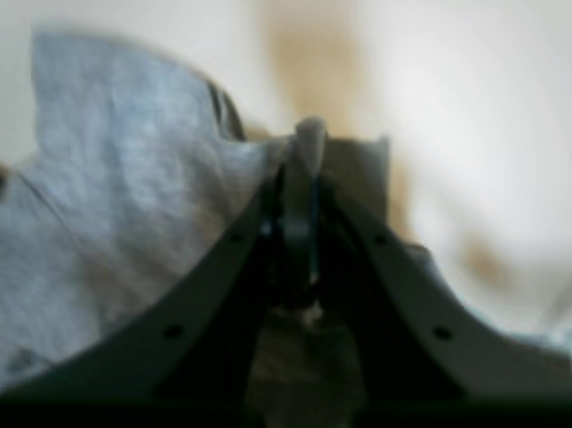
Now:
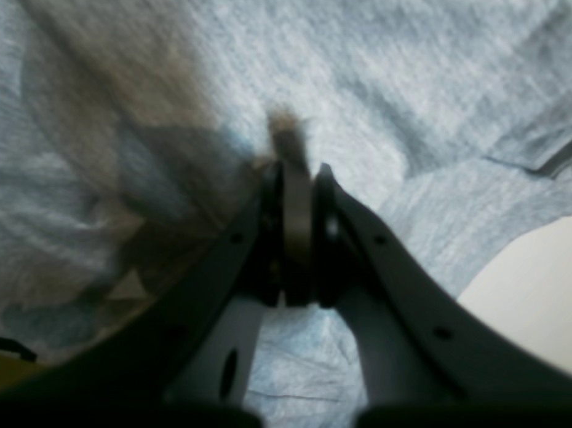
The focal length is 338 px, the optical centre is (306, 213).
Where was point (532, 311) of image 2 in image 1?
out of view
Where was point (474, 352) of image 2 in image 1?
on the gripper
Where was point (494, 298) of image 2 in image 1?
out of view
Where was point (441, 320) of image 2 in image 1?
on the gripper
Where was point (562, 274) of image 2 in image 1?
out of view
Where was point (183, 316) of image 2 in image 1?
on the gripper
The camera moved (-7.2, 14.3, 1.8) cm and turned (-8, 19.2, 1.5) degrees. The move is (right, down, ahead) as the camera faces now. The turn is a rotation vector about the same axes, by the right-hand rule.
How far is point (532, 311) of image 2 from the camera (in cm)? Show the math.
In image 1: out of view, so can't triangulate
Depth ≈ 21.6 cm
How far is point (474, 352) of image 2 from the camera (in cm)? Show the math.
In image 1: it moves with the camera, so can't triangulate
Depth ≈ 5.4 cm
